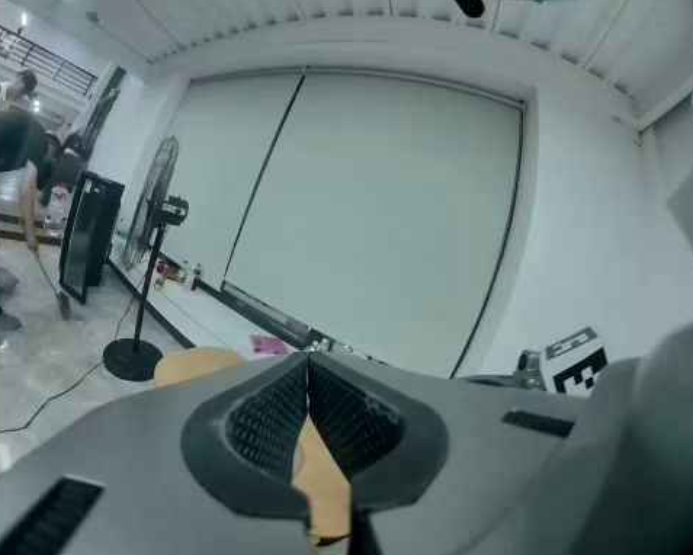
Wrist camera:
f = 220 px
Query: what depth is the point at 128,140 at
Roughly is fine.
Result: The point at 128,140 sits 5 ft from the camera.
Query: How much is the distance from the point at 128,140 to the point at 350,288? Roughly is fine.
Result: The distance of the point at 128,140 from the point at 350,288 is about 11 ft.
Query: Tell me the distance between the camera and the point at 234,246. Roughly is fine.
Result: The point at 234,246 appears at a camera distance of 5 ft.
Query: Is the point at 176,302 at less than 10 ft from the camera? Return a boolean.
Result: True
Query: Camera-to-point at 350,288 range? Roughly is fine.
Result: The z-distance from the camera to the point at 350,288 is 5 ft.
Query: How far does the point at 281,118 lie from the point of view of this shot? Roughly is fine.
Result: The point at 281,118 lies at roughly 5 ft from the camera.
